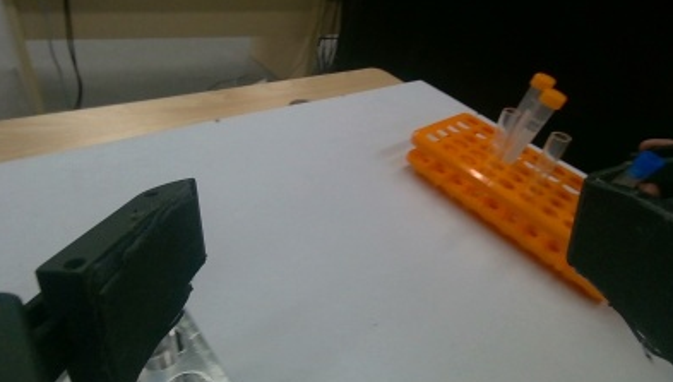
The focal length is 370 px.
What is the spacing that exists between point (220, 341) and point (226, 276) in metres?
0.049

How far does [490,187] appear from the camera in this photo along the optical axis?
0.352 meters

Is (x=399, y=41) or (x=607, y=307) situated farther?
(x=399, y=41)

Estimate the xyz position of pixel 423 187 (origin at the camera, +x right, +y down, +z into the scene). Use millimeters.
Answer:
(96, -4, 407)

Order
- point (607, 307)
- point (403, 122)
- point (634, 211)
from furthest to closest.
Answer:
1. point (403, 122)
2. point (607, 307)
3. point (634, 211)

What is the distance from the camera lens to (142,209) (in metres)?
0.074

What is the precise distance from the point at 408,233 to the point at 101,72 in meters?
1.880

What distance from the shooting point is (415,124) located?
0.521 metres

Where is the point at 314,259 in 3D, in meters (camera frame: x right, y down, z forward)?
(-0.018, 0.055, 0.298)

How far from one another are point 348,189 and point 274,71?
1897mm

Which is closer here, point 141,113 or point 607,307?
point 607,307

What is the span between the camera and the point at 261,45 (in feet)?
7.017

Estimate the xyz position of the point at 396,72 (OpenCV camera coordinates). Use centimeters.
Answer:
(24.0, -47.3, 147.6)

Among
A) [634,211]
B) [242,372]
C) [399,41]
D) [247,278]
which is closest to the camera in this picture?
[634,211]

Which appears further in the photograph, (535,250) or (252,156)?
(252,156)

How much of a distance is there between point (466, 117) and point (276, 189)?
0.263 meters

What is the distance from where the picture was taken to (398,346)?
0.254m

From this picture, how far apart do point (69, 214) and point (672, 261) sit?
13.26 inches

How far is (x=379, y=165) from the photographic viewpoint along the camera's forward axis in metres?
0.423

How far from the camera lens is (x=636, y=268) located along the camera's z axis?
0.073m

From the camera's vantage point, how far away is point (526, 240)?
34.2 cm

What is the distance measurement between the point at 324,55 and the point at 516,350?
1741 mm

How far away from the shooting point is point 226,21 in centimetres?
155.9
